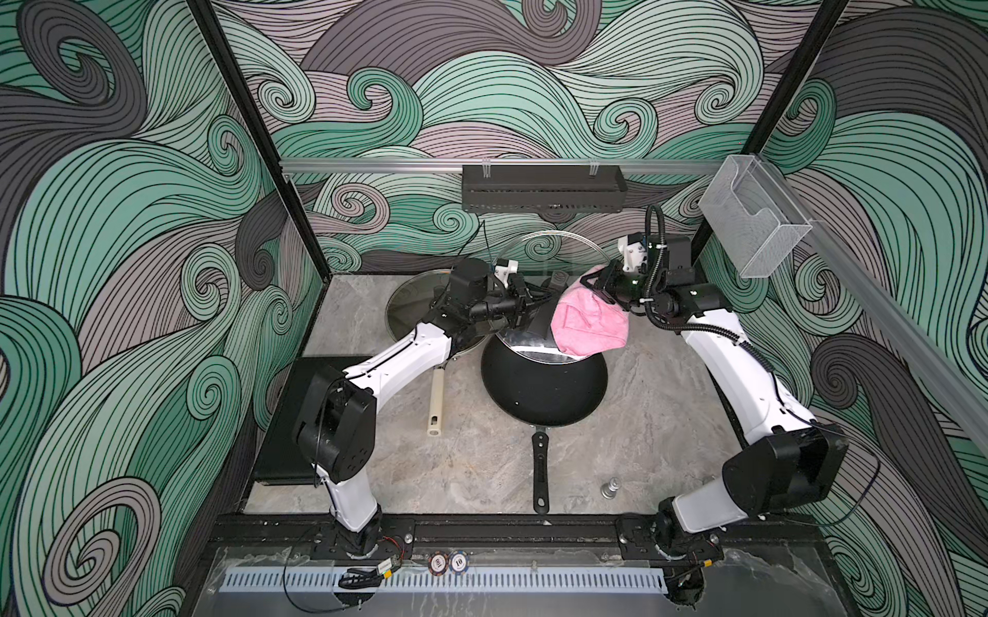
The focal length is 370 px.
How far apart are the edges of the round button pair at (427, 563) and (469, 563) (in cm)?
8.1
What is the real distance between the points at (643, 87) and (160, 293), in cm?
105.5
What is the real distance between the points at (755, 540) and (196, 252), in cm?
125.4
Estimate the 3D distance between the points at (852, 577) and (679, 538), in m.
0.362
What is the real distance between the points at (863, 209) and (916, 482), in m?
0.462
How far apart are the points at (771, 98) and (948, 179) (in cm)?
41.3
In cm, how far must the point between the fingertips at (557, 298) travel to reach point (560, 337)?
8.3
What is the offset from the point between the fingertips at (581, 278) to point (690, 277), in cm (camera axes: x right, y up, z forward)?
12.5, -1.2, -19.3
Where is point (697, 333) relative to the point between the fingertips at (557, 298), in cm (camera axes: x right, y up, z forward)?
15.5, -5.2, -22.4
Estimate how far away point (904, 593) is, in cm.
60.9
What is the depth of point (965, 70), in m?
0.534
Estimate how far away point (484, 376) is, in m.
0.905
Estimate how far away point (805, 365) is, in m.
0.801
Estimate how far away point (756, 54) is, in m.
0.792
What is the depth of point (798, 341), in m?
0.821
